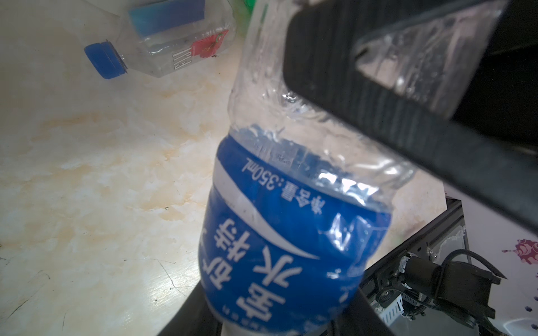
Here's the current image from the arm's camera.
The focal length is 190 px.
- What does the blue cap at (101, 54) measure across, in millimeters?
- 24 millimeters
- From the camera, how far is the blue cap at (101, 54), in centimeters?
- 18.4 centimeters
